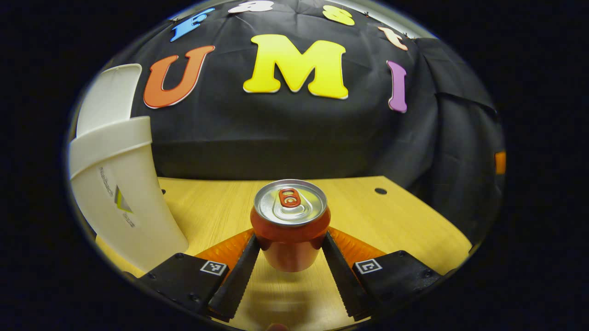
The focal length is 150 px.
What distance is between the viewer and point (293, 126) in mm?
439

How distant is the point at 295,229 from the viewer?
93mm

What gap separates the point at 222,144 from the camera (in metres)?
0.427

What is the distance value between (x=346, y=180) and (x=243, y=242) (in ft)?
1.656

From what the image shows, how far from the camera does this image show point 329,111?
0.430 meters

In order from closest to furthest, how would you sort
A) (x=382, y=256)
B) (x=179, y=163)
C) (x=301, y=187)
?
1. (x=382, y=256)
2. (x=301, y=187)
3. (x=179, y=163)

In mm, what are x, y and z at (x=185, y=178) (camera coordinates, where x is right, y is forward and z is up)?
(-428, 461, -45)

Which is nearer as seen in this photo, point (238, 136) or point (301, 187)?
point (301, 187)

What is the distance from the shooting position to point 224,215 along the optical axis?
1.057 ft

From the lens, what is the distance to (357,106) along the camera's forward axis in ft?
1.405

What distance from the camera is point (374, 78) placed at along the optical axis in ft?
1.316

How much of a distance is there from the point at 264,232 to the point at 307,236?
0.104 ft

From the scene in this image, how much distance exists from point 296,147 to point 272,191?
1.232 ft

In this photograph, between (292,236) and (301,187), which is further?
(301,187)

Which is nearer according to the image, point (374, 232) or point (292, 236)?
point (292, 236)

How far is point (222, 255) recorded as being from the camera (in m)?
0.083

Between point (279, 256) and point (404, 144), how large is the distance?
0.734 m

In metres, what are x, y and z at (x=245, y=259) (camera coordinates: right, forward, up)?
(-0.036, 0.086, -0.077)

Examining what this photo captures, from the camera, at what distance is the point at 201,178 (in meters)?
0.475

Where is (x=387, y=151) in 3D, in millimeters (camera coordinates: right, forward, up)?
(413, 552, 84)

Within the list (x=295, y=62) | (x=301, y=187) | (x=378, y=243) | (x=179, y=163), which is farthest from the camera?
(x=179, y=163)

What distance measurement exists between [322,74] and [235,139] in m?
0.369

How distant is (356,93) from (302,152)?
31.0 cm
